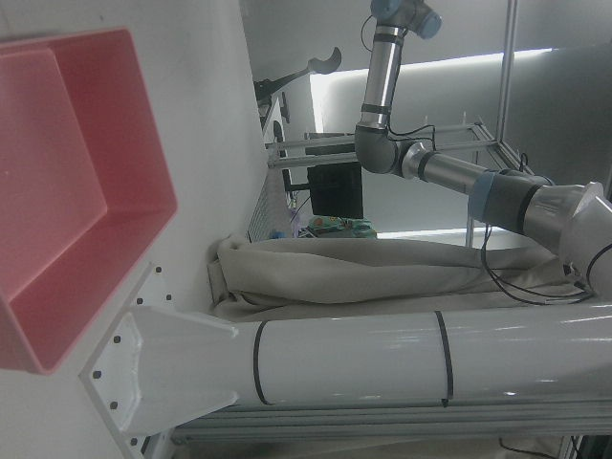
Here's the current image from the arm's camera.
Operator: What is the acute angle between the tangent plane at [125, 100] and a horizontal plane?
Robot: 88 deg
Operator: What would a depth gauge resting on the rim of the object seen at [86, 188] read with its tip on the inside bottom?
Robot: 10 cm
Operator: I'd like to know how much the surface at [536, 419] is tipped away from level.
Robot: 86 deg
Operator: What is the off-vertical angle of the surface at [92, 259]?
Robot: 2 deg
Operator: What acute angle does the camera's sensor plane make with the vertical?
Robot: 7 deg
